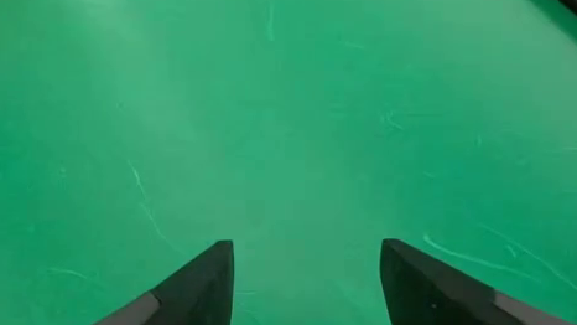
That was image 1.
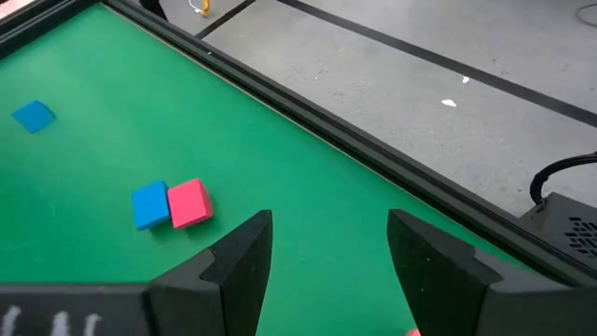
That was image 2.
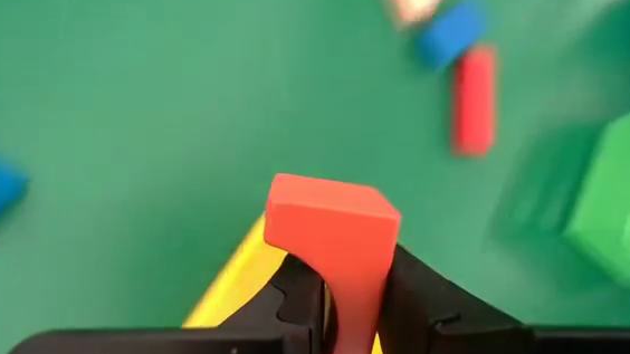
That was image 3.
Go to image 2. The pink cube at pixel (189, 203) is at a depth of 10 inches.
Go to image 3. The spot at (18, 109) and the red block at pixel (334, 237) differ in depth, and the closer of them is the red block at pixel (334, 237).
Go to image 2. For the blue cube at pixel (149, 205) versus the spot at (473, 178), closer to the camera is the blue cube at pixel (149, 205).
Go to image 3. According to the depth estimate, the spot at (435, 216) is 10 inches from the camera.
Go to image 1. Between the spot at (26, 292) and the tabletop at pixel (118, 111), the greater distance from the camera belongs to the tabletop at pixel (118, 111).
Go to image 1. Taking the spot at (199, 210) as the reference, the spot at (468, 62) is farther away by 2 inches.
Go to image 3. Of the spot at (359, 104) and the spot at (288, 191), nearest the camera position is the spot at (288, 191).
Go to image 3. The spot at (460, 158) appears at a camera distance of 11 inches.
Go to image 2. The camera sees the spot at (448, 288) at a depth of 3 inches.
